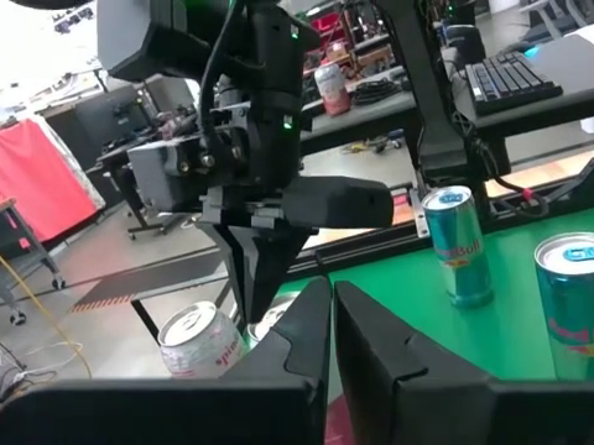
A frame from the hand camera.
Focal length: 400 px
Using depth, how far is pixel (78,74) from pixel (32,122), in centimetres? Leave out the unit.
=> 78.4
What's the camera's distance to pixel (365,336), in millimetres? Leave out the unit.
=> 72
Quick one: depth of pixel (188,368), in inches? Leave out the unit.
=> 12.4
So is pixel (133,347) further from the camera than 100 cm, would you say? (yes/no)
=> yes
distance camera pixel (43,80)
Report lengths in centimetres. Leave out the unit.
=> 464.4
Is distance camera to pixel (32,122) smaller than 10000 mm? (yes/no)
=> yes
